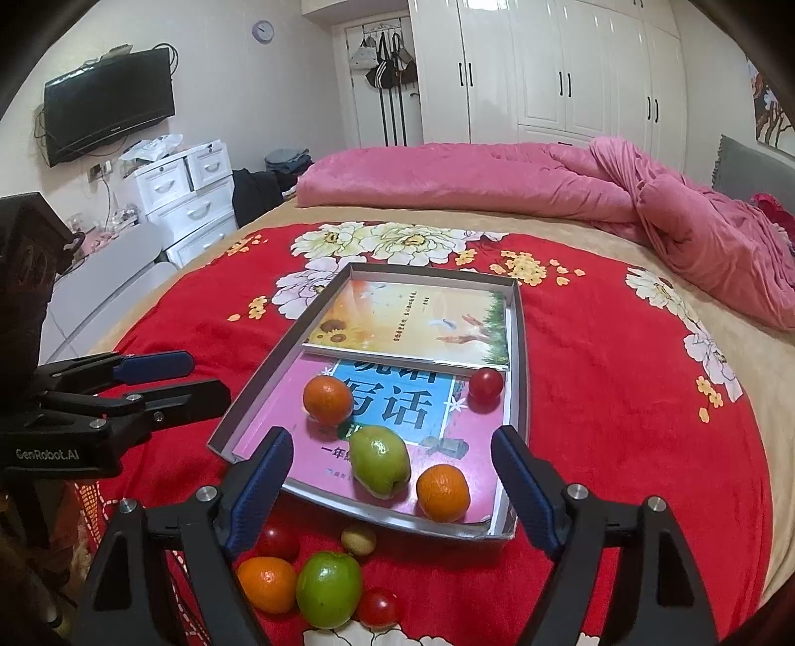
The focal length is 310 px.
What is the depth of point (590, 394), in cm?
23.6
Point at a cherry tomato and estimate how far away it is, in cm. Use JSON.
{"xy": [376, 600], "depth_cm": 13.5}
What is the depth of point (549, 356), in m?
0.278
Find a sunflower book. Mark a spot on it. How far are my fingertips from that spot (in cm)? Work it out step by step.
Where the fingertips would meet: at (396, 431), depth ≈ 12.9 cm
Sunflower book: at (393, 324), depth ≈ 32.8 cm
Forward = object depth - fingertip depth = 32.8 - 12.9 = 19.9 cm
Right of the fingertips ≈ -0.2 cm
Down from the fingertips ≈ -6.2 cm
Distance = √(forward² + right² + down²) = √(19.9² + (-0.2)² + (-6.2)²) = 20.8 cm
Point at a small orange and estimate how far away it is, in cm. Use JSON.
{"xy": [442, 490], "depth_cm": 16.2}
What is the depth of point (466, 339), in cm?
29.9
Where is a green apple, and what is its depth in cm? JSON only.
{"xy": [379, 454], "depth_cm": 18.3}
